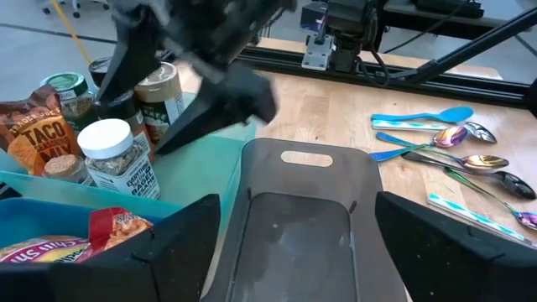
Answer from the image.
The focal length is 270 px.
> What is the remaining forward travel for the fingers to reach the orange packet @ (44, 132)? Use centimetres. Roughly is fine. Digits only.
18
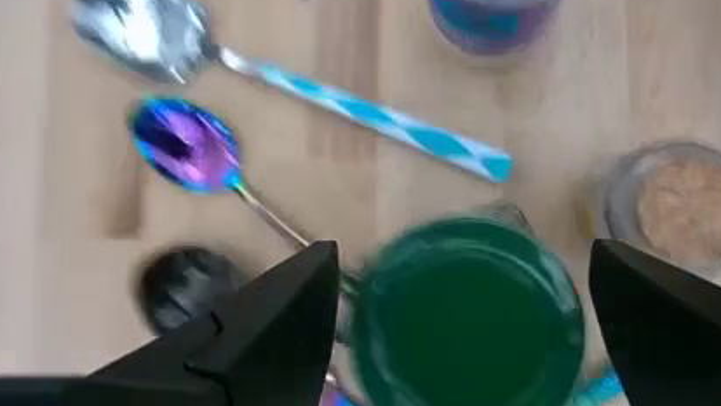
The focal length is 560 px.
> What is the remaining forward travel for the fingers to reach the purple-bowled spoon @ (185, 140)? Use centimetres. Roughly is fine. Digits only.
10
